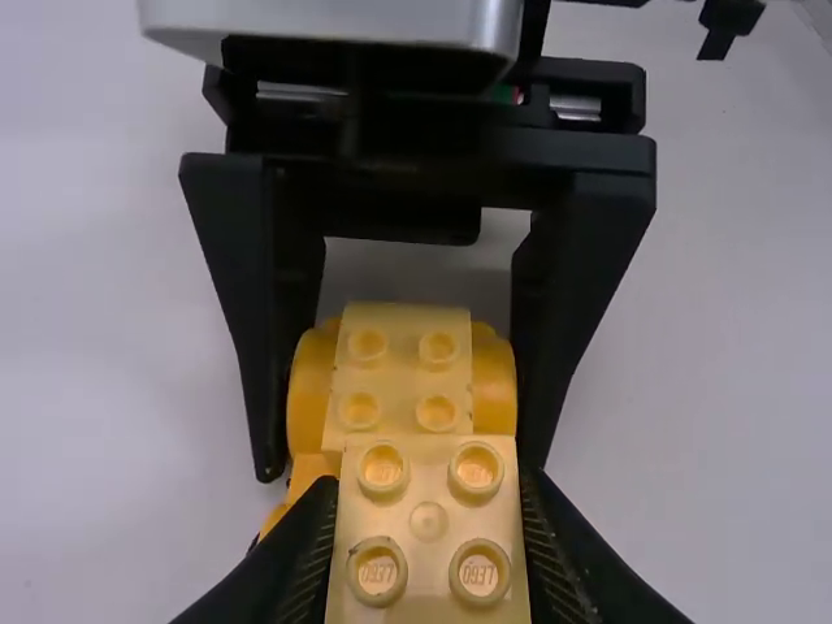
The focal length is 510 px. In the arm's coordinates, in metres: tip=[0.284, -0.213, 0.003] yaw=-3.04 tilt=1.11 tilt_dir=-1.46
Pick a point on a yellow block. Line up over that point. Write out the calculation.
Yellow block: at (429, 520)
Where the gripper would land: (429, 501)
Error right in the picture ~ -0.001 m
Error up in the picture ~ -0.005 m
Picture right, in the arm's axes = (cos(yaw), sin(yaw)) = (cos(-3.04), sin(-3.04)) = (-0.995, -0.101)
Picture up, in the arm's axes = (-sin(yaw), cos(yaw)) = (0.101, -0.995)
Move = error right * picture right + error up * picture up = -0.001 * (-0.995, -0.101) + (-0.005) * (0.101, -0.995) = (0.000, 0.005) m
Target = tip + move = (0.284, -0.213) + (0.000, 0.005) = (0.284, -0.208) m
Distance to move = sqrt(0.000**2 + 0.005**2) = 0.005 m
Lined up already (within 0.02 m)? 0.005 < 0.02, so yes
